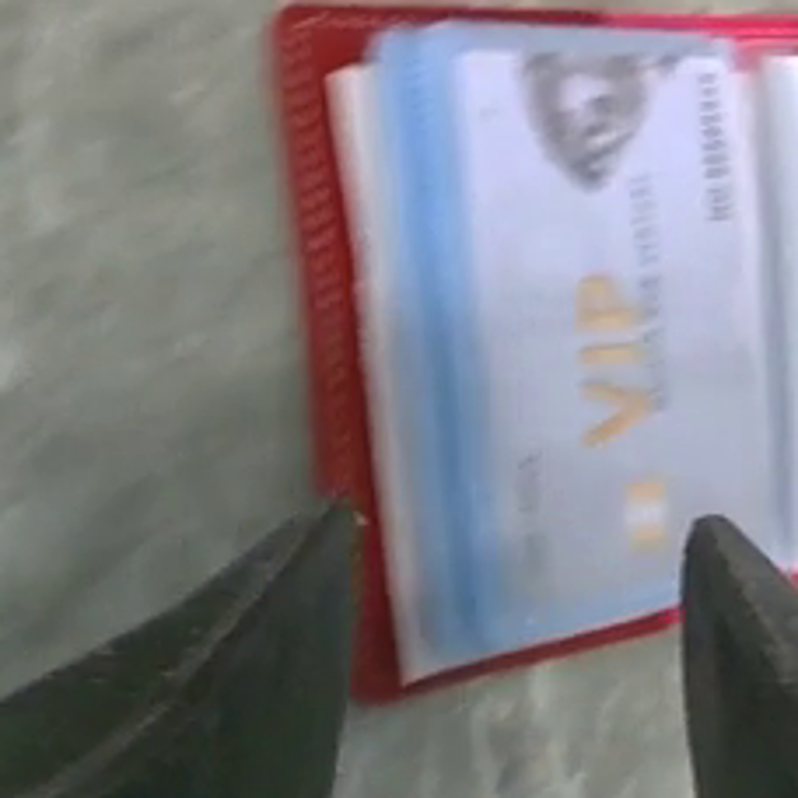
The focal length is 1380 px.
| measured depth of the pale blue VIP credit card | 0.216 m |
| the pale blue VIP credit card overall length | 0.093 m |
